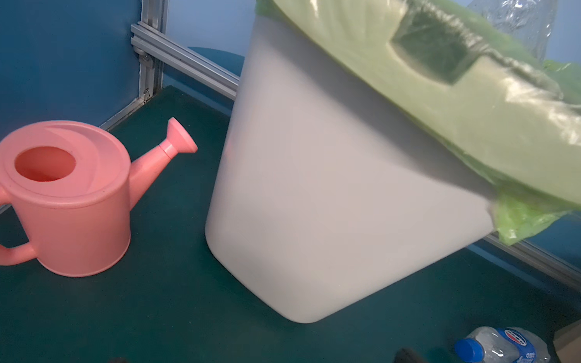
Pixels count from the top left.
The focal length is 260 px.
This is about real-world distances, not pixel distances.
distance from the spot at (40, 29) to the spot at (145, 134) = 16.2 cm
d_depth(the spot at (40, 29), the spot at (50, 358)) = 9.1 cm
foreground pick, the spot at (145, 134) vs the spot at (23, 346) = the spot at (23, 346)
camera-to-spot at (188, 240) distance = 32.3 cm
